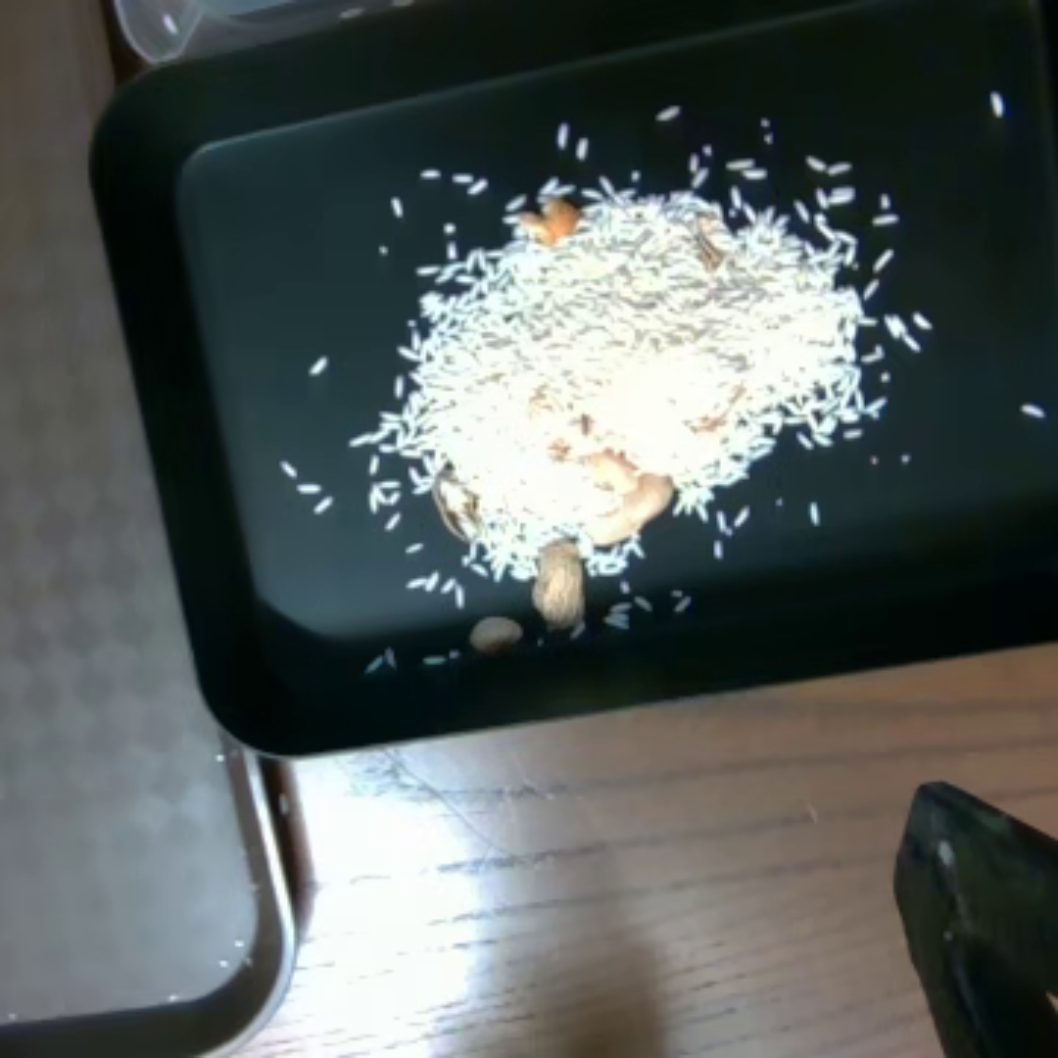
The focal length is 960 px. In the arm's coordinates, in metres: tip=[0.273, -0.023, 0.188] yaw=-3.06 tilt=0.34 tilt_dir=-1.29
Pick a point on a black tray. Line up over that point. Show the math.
Black tray: pixel (1041, 530)
Going straight down, the gripper lands at: (457, 578)
Error right in the picture ≈ 0.170 m
Error up in the picture ≈ 0.017 m
Picture right, in the arm's axes = (cos(yaw), sin(yaw)) = (cos(-3.06), sin(-3.06)) = (-0.997, -0.082)
Picture up, in the arm's axes = (-sin(yaw), cos(yaw)) = (0.082, -0.997)
Move = error right × picture right + error up × picture up = 0.170 × (-0.997, -0.082) + 0.017 × (0.082, -0.997) = (-0.168, -0.031) m
Target = tip + move = (0.273, -0.023) + (-0.168, -0.031) = (0.105, -0.054) m
Distance to move = √((-0.168)² + (-0.031)²) = 0.171 m
Lined up to begin with (within 0.02 m)? 0.171 ≥ 0.02, so no
